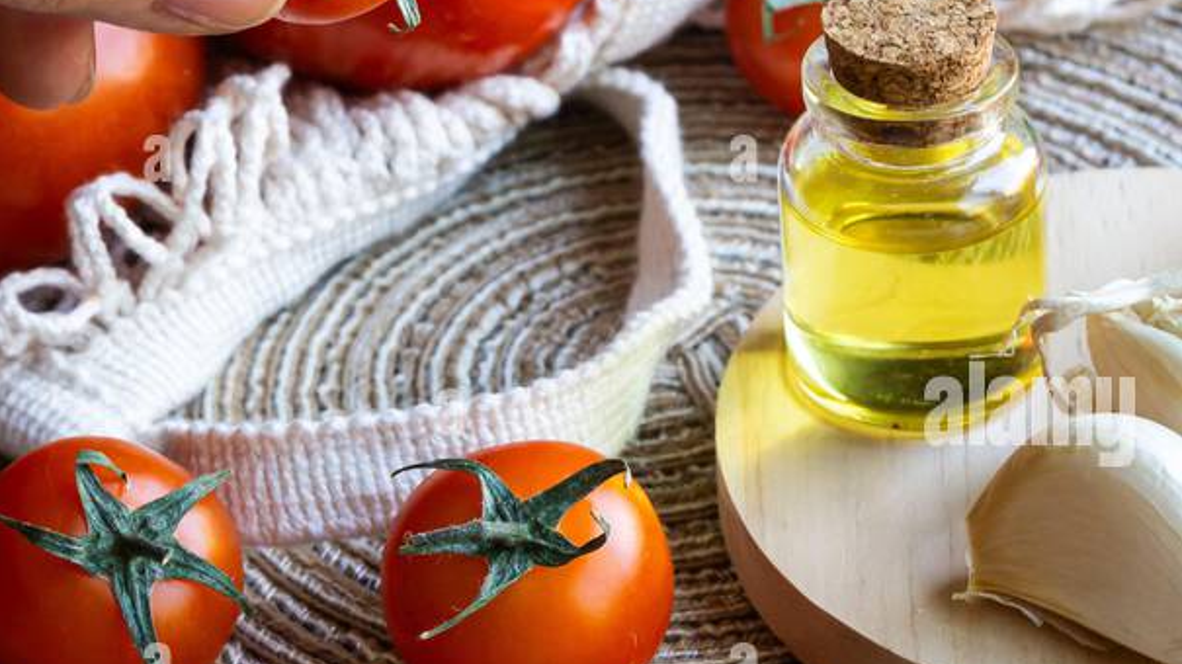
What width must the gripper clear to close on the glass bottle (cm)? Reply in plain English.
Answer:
Best guess: 2.7 cm.
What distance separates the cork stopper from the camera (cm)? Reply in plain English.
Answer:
37.7 cm from the camera.
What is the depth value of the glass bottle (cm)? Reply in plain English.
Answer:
I'd say 38.8 cm.
